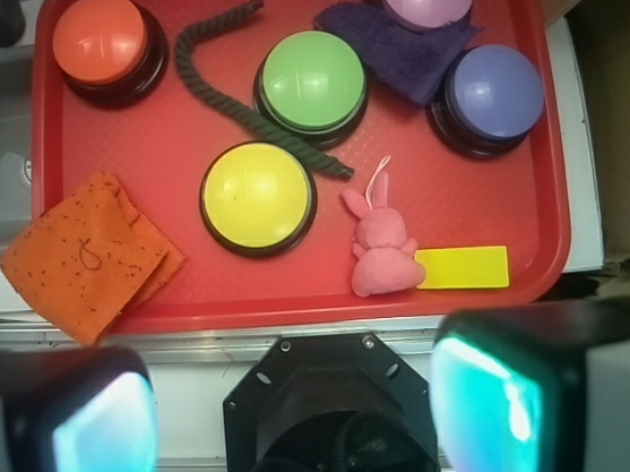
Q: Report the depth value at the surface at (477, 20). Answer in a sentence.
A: I'd estimate 28.8cm.
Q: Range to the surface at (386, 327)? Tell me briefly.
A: About 28.0cm from the camera.
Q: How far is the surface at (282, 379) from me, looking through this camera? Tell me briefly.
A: Around 26.0cm.
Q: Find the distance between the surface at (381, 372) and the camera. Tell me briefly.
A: Looks like 26.5cm.
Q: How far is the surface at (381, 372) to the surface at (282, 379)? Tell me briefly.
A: Somewhere around 7.1cm.
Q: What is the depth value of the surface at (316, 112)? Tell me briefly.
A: Somewhere near 25.1cm.
